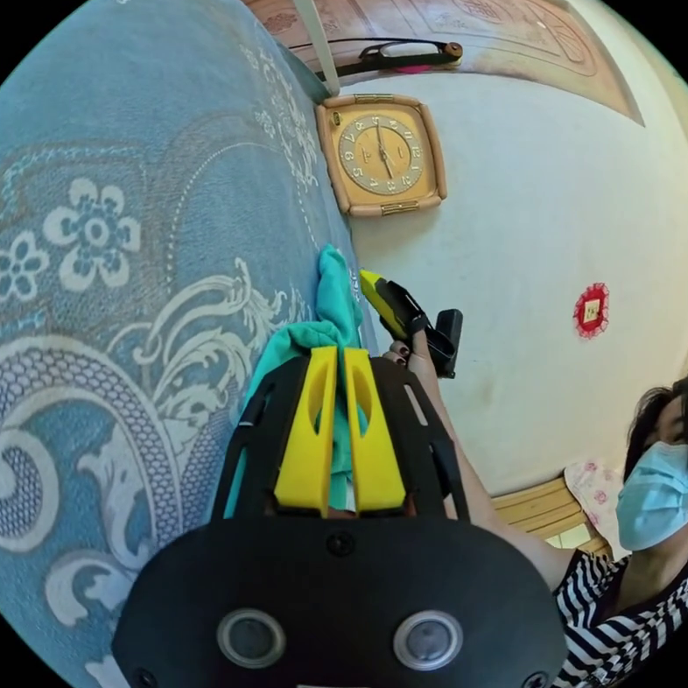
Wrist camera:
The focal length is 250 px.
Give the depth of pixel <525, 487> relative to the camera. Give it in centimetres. 153
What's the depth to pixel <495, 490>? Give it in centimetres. 155
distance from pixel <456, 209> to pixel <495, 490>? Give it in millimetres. 2019
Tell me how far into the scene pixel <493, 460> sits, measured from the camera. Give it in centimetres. 135
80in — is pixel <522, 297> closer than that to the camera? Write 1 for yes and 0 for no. 1
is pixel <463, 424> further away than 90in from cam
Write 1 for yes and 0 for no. 0
